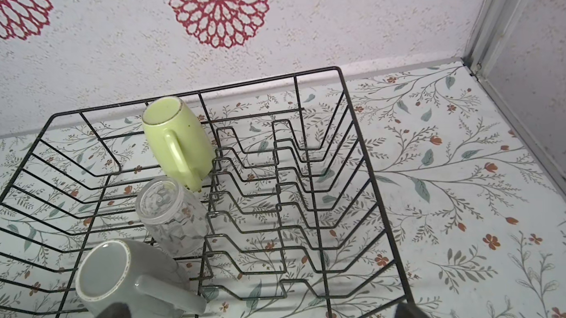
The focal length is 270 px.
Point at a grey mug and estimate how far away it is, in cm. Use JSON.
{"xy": [129, 285], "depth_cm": 24.3}
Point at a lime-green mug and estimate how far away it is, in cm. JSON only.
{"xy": [177, 137], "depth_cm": 36.2}
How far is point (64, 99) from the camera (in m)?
0.608
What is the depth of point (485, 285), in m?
0.300
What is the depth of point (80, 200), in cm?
47.8
